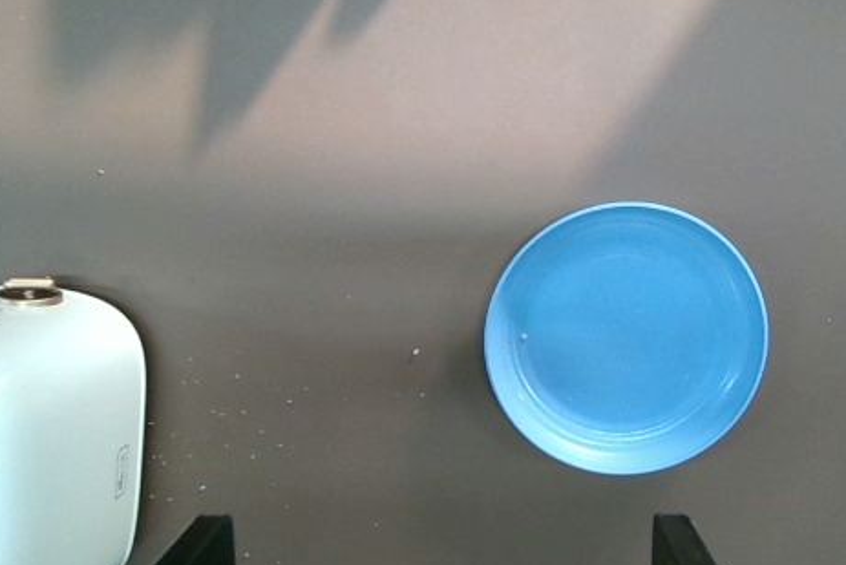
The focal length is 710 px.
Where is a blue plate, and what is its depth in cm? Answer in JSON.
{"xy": [627, 319], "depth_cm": 51.4}
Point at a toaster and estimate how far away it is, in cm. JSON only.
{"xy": [22, 386], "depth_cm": 38.8}
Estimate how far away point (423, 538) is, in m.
0.549
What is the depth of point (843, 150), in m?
0.499
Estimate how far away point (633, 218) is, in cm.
49.2
